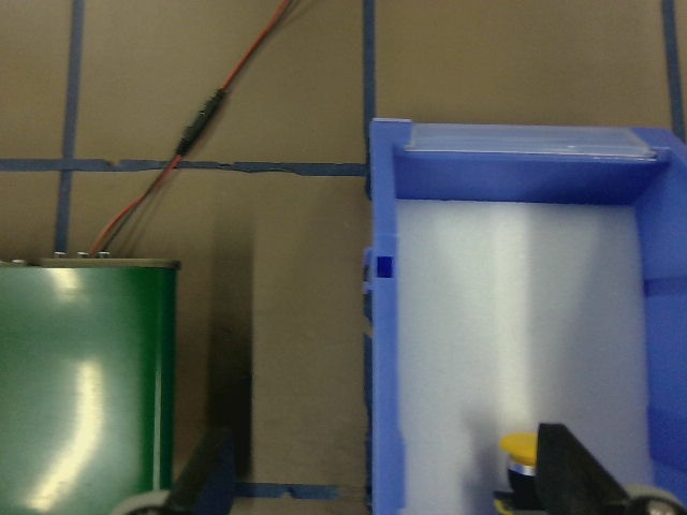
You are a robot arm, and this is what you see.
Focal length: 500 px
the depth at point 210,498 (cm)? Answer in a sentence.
From the lens, point 210,498 is about 12.3 cm away.
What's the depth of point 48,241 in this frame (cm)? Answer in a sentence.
Relative to the camera, point 48,241 sits at a depth of 38.5 cm.
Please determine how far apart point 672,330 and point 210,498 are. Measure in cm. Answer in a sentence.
Going straight from point 672,330 to point 210,498 covers 30.3 cm.
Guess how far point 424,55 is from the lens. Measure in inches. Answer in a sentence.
Point 424,55 lies at roughly 15.5 in from the camera.
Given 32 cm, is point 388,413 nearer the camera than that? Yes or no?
Yes.
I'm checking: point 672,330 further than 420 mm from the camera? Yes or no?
No.
